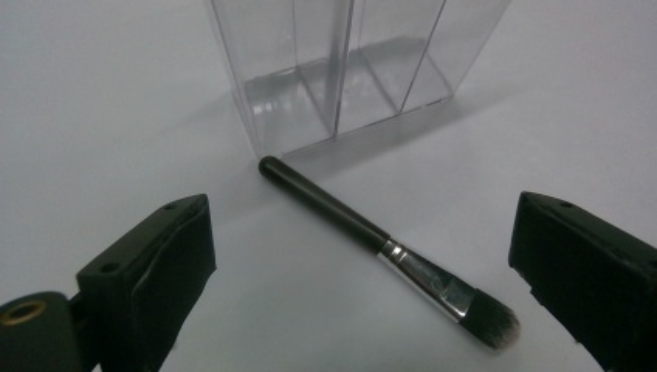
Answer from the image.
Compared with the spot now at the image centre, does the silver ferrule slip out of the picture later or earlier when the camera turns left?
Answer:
Earlier.
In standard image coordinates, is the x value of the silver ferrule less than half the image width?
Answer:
No.
